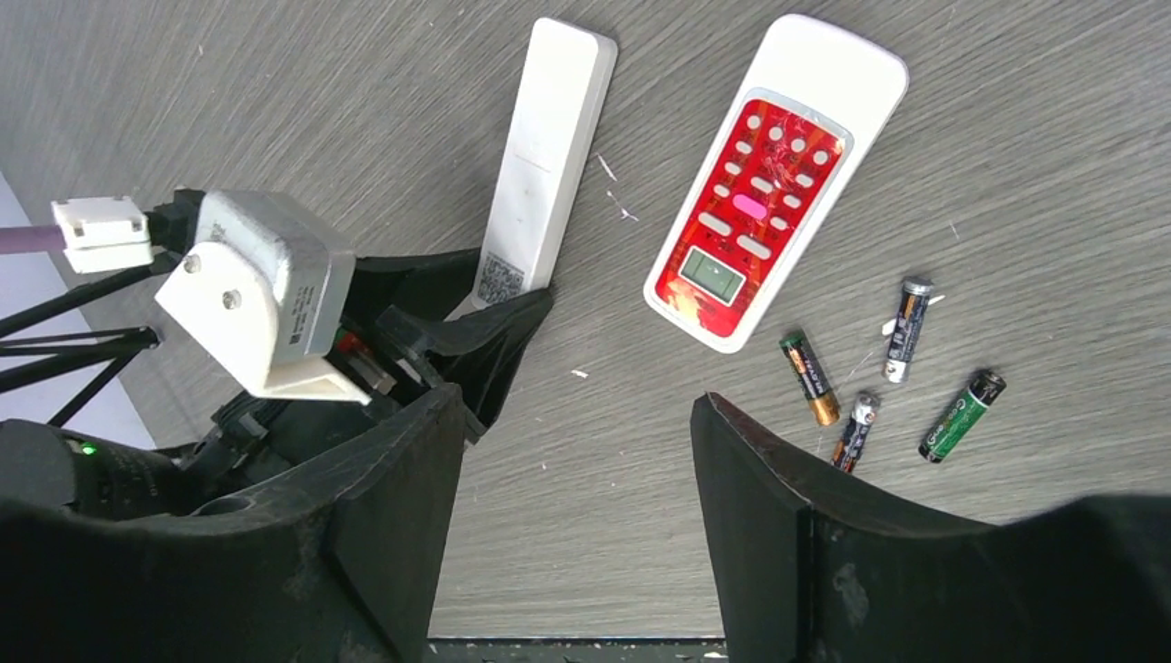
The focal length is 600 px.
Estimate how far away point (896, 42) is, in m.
0.212
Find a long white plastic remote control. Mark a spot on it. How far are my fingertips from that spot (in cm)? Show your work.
Where the fingertips would meet: at (576, 401), depth ≈ 14.9 cm
Long white plastic remote control: at (823, 86), depth ≈ 21.4 cm
Ahead = object depth − fingertip depth = 21.4 − 14.9 = 6.5 cm
Right of the fingertips ≈ 8.8 cm
Down from the fingertips ≈ -10.6 cm
Total distance = √(ahead² + right² + down²) = √(6.5² + 8.8² + (-10.6)²) = 15.2 cm
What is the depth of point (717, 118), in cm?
25.3
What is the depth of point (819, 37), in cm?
21.0
